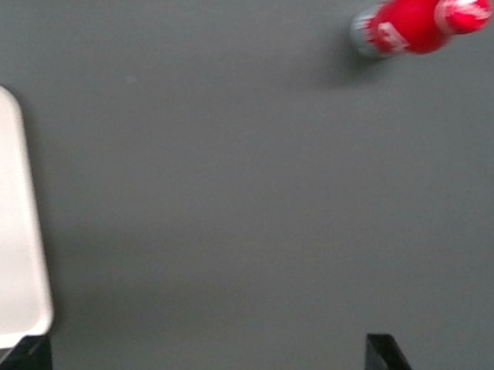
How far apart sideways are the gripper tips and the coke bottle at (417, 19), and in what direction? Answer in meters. right by 0.146
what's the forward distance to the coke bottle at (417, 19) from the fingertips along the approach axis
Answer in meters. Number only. 0.266
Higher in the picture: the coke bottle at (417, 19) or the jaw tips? the coke bottle at (417, 19)
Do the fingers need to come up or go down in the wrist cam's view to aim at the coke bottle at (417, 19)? up
